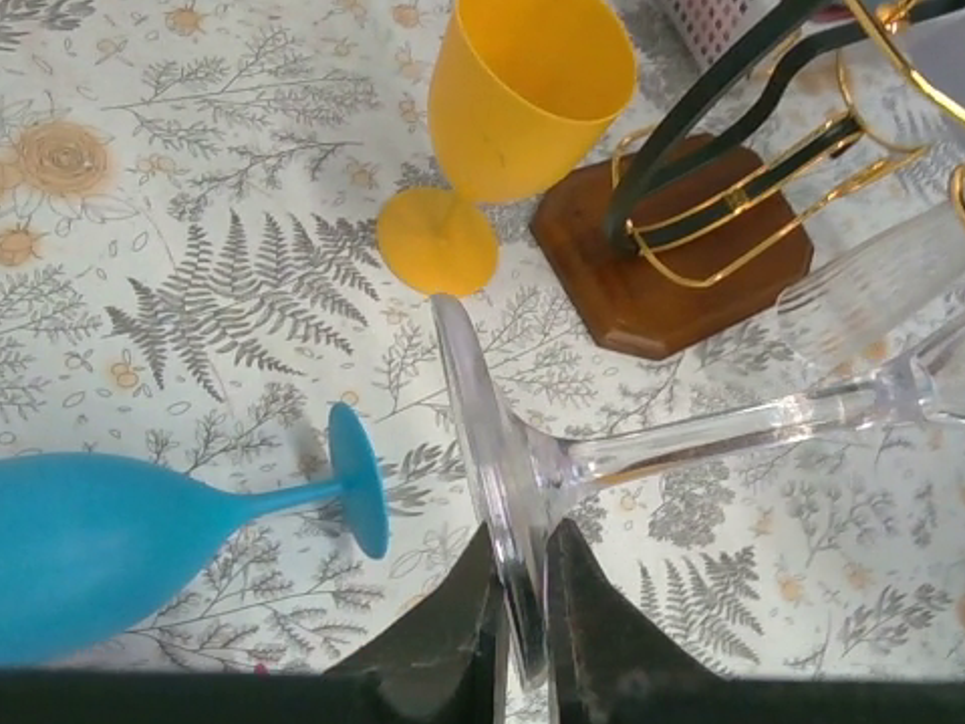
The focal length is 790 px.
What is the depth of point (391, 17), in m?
0.51
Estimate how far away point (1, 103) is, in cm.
39.0
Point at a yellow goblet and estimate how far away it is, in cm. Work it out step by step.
Pixel: (532, 75)
Edges: (430, 108), (578, 160)
Span in the image = √((578 - 430)² + (160 - 108)²) = 157 px
Physical span ≈ 6.9 cm
Distance from the camera = focal length · physical span / span in the image = 790 · 6.9 / 157 = 34.7 cm
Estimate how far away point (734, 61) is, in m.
0.30
